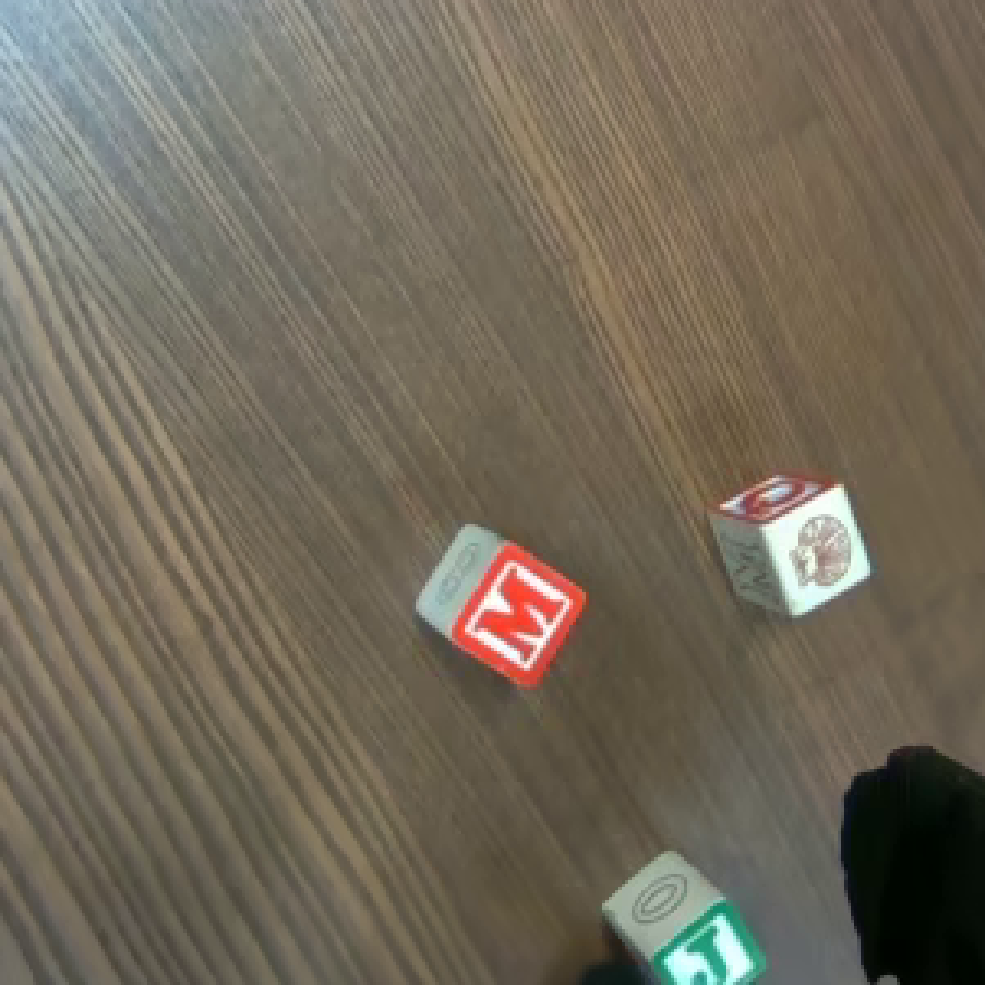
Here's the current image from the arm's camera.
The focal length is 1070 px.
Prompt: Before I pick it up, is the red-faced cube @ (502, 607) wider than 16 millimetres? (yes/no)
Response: yes

